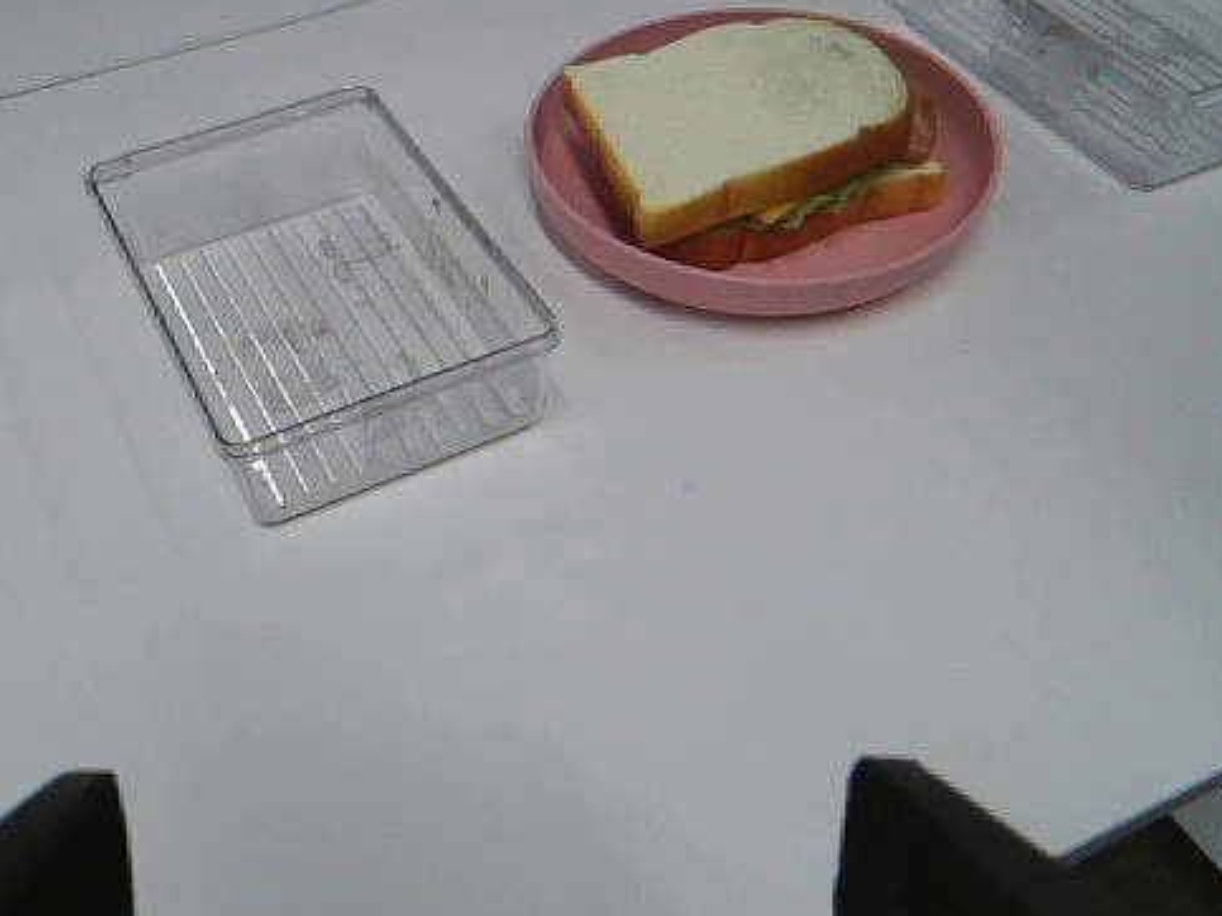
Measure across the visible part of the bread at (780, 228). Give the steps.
Real span ≈ 12.5 cm
Endpoints: (680, 260), (945, 176)
Apparent span = √((945 − 680)² + (260 − 176)²) = 278 px
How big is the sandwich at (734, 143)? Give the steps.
Real span ≈ 13.6 cm
Endpoints: (602, 181), (911, 93)
Apparent span = √((911 − 602)² + (181 − 93)²) = 321 px
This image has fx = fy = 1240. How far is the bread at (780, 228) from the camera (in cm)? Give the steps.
Distance from the camera = focal length × real span ÷ apparent span = 1240 × 12.5 ÷ 278 = 55.8 cm
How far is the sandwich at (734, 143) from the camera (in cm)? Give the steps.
Distance from the camera = focal length × real span ÷ apparent span = 1240 × 13.6 ÷ 321 = 52.5 cm
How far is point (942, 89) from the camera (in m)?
0.585
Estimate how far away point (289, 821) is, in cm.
38.9
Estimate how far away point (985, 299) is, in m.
0.533
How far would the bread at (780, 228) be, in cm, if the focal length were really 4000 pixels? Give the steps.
Distance from the camera = focal length × real span ÷ apparent span = 4000 × 12.5 ÷ 278 = 179.9 cm
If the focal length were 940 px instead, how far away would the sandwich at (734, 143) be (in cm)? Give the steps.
Distance from the camera = focal length × real span ÷ apparent span = 940 × 13.6 ÷ 321 = 39.8 cm
